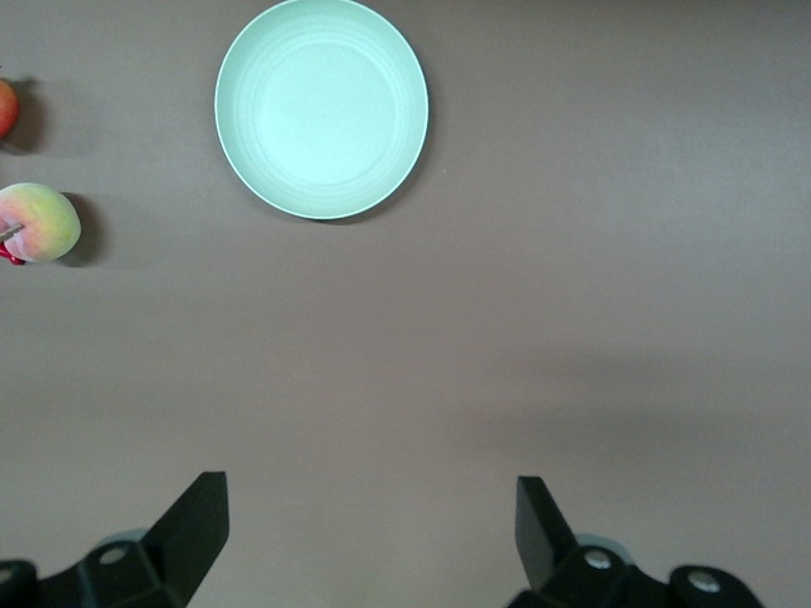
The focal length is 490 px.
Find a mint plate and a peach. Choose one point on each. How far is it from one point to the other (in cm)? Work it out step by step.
Mint plate: at (319, 107), depth ~ 53.5 cm
Peach: at (38, 222), depth ~ 49.7 cm
Gap in the image plane ~ 31.1 cm
Depth gap = 53.5 - 49.7 = 3.8 cm
Straight-line distance = sqrt(gap in the image plane**2 + depth gap**2) = sqrt(31.1**2 + 3.8**2) = 31.3 cm
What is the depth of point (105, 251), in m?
0.565
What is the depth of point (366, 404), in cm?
58.2
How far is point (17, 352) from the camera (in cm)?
58.4
